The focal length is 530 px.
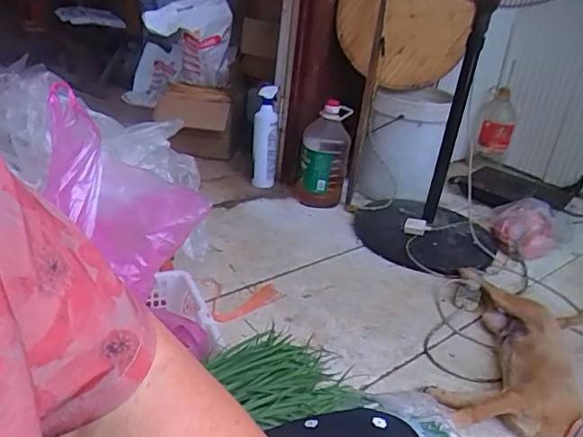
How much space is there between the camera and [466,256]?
1599 millimetres

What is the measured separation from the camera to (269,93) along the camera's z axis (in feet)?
6.390

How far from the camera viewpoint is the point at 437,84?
188.3 cm

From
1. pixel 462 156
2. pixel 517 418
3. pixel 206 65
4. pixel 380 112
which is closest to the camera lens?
pixel 517 418

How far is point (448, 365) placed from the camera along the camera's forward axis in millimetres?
1184

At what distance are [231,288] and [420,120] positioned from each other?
0.877 meters

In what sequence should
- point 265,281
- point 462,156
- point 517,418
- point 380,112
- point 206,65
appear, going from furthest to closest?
point 462,156
point 206,65
point 380,112
point 265,281
point 517,418

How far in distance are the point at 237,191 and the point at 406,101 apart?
2.253 ft

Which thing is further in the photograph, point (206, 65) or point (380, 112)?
point (206, 65)

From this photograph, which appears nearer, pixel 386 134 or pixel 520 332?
pixel 520 332

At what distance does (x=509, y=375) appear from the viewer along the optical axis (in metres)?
1.061

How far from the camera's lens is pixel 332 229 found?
1.717 m

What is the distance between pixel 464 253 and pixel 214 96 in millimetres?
1191

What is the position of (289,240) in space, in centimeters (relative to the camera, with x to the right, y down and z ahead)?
(-0.7, 6.7, 160.4)

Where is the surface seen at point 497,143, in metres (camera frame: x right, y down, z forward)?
(0.889, -0.325, 2.292)

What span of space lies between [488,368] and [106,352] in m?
1.096

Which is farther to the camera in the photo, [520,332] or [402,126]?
[402,126]

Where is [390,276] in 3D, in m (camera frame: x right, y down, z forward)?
(0.276, 0.162, 1.484)

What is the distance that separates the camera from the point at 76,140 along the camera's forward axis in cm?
79.5

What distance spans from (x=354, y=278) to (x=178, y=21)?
1270 mm

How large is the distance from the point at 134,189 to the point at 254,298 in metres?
0.577

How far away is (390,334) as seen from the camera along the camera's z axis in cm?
123.6

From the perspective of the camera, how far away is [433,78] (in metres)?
1.920
